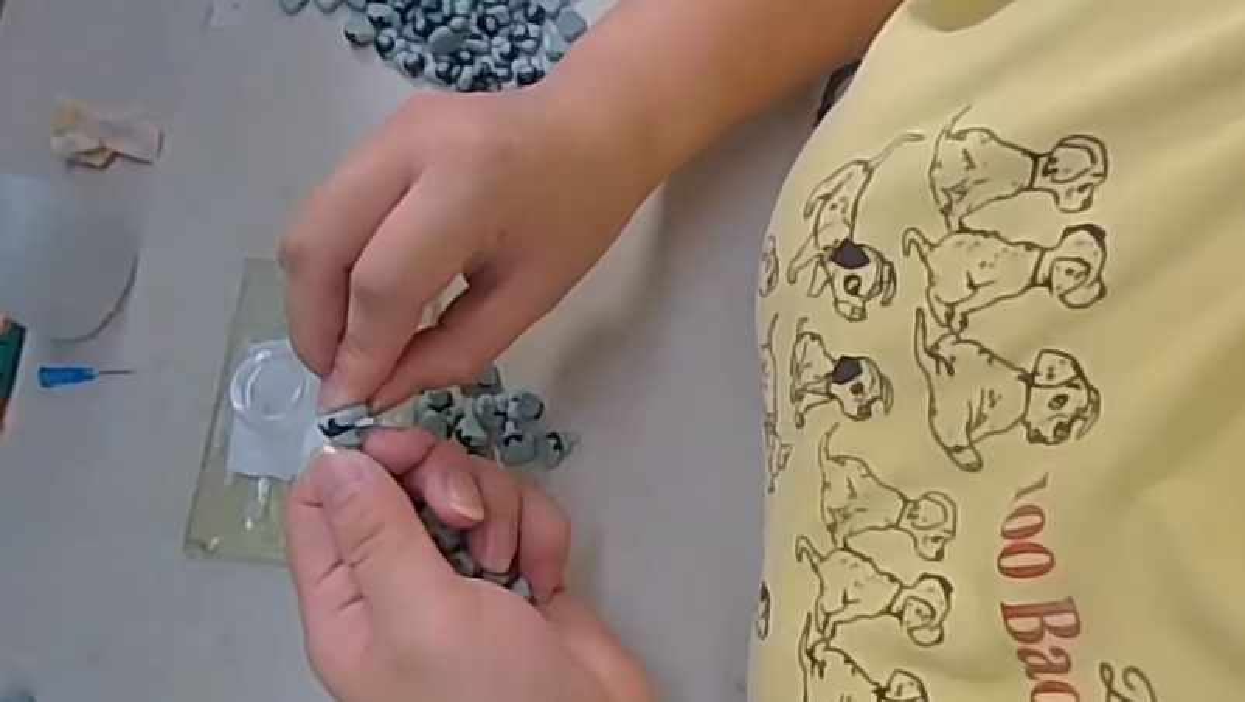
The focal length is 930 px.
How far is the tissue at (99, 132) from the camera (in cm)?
35.4
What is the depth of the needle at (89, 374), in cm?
33.0
